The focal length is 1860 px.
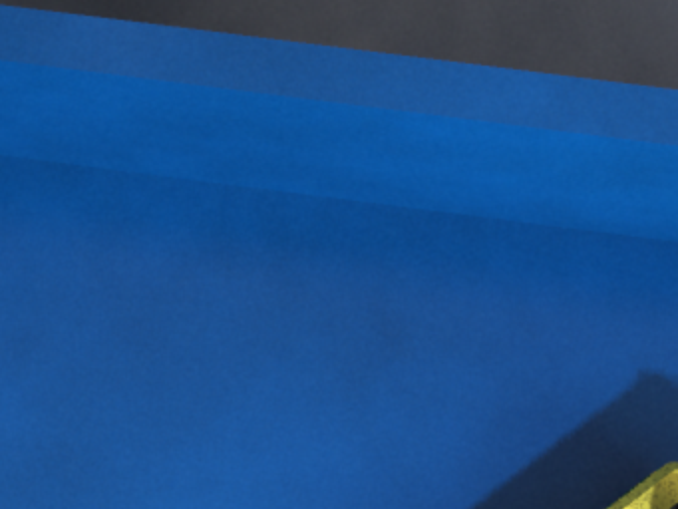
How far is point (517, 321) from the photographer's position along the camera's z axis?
44.8 cm

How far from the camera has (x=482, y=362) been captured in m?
0.45

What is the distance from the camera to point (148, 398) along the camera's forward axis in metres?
0.44

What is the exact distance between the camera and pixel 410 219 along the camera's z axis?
453 millimetres
